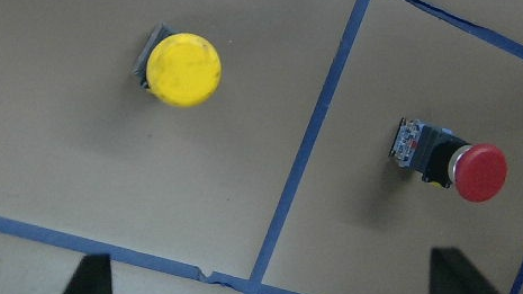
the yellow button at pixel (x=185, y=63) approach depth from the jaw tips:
11.1 cm.
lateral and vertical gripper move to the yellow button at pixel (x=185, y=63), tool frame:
3.4 cm left, 5.1 cm up.
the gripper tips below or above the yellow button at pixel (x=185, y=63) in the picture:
Below.
